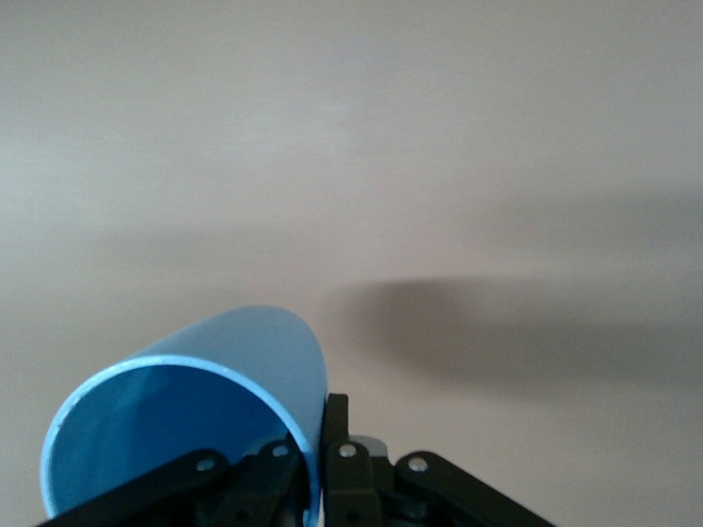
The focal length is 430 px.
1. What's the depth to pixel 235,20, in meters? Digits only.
0.271
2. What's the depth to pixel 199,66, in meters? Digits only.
0.286
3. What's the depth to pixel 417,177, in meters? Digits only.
0.260
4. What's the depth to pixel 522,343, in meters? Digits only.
0.265
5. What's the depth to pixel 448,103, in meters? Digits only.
0.244
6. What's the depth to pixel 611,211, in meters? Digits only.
0.232
